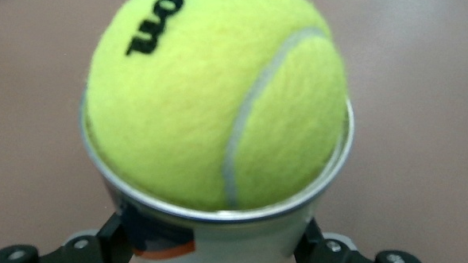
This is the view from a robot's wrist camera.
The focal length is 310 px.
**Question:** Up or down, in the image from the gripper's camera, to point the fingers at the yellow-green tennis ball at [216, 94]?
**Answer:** Up, toward the yellow-green tennis ball at [216, 94].

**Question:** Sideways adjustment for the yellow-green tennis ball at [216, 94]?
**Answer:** Should be 0.7 cm to the right.

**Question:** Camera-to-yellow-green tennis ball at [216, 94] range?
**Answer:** Maybe 6.2 cm.

